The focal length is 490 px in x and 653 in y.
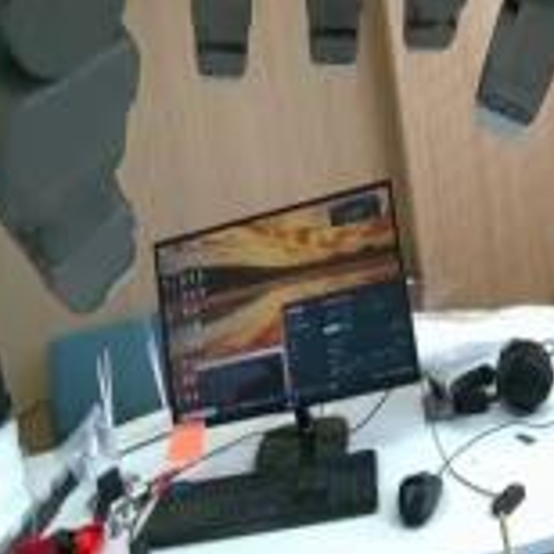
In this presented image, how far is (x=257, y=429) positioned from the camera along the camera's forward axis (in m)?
1.229

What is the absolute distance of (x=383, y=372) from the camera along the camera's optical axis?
102.2 cm

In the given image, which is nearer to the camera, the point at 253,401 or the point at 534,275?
the point at 253,401

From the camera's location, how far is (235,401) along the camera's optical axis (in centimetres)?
108.8

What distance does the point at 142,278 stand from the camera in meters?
2.704

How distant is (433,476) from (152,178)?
7.182ft

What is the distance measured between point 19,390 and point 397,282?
2450 mm

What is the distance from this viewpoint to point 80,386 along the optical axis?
8.345ft

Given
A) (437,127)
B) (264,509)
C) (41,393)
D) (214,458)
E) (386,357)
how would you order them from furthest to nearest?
(41,393) → (437,127) → (214,458) → (386,357) → (264,509)

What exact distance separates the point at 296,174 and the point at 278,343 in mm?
1674

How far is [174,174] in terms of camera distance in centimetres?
268.3

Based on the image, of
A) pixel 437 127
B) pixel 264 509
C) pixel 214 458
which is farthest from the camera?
pixel 437 127

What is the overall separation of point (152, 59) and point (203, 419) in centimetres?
197.7

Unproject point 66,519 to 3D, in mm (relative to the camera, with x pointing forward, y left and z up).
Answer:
(1092, 442, -384)

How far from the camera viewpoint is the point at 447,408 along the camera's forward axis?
42.10 inches

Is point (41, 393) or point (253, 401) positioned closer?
point (253, 401)

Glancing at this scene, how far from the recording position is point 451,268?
2447 millimetres

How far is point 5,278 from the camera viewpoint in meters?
2.756

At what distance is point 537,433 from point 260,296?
577 mm

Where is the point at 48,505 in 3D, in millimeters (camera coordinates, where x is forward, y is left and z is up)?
(1246, 547, -411)

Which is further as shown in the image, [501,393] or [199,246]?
[199,246]

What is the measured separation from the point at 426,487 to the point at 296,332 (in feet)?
1.213

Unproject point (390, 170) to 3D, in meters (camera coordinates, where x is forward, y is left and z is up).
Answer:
(2.635, -0.618, 0.437)
